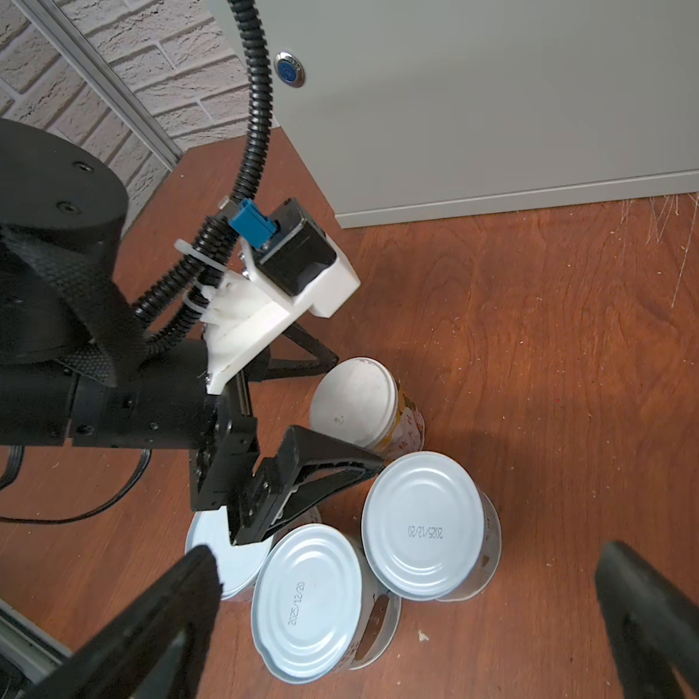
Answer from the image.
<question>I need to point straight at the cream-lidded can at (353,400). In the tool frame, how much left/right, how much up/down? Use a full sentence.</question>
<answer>To center the cream-lidded can at (353,400) on the tool axis, the gripper moves 33 mm left and 69 mm down.</answer>
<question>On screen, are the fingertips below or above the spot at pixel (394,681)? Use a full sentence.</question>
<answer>The fingertips appear above the spot at pixel (394,681) in the image.</answer>
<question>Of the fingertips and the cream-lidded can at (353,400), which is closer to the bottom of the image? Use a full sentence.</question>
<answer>The fingertips are closer to the bottom edge than the cream-lidded can at (353,400).</answer>
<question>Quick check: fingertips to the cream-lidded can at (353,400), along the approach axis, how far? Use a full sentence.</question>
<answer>Only counting the approach direction, the cream-lidded can at (353,400) is forward of the fingertip plane by 163 mm.</answer>
